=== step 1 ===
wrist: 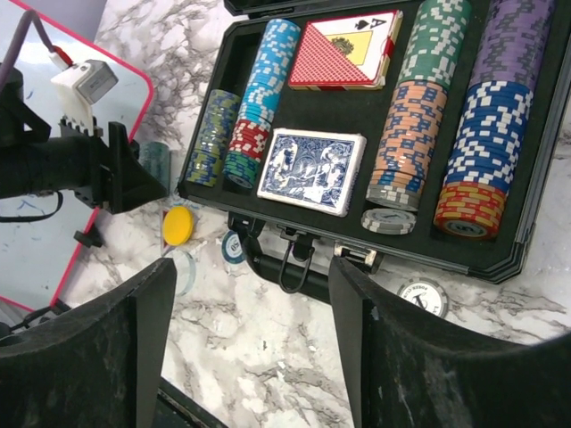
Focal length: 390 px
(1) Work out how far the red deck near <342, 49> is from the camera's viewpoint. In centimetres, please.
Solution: About 33.6 cm
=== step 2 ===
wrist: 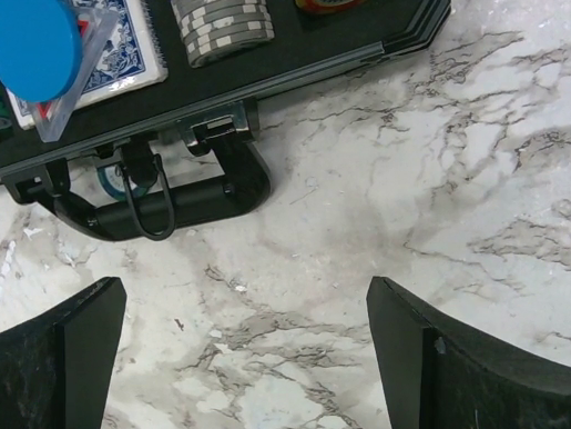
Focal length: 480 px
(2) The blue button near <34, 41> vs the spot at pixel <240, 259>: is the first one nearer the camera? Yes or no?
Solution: Yes
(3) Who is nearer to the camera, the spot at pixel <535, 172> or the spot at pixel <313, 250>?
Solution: The spot at pixel <535, 172>
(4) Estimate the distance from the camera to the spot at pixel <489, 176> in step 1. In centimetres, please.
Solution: About 24.7 cm
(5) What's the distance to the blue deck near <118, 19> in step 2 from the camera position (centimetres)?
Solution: About 21.3 cm
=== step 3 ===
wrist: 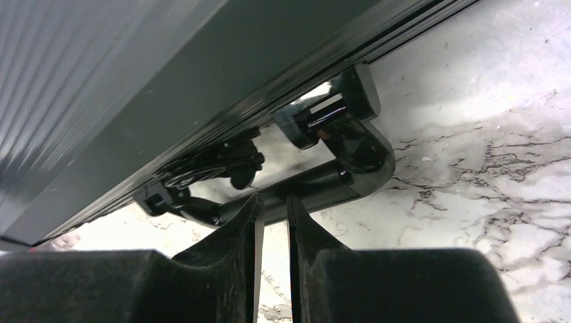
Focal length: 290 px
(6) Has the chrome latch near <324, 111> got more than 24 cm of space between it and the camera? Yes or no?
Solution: No
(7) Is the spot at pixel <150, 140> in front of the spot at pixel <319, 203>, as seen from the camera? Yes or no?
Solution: Yes
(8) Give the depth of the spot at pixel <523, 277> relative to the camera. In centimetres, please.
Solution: About 13.3 cm
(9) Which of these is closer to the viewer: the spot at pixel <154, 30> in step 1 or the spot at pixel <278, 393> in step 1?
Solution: The spot at pixel <278, 393> in step 1
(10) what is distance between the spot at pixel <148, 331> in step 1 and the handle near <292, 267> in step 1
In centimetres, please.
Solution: About 25.3 cm
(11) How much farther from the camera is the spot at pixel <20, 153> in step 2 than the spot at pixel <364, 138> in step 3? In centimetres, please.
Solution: 14.7 cm
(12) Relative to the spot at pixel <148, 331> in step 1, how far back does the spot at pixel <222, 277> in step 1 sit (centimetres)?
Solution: About 32.4 cm
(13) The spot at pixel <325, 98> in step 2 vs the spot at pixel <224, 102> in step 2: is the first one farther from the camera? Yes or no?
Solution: Yes
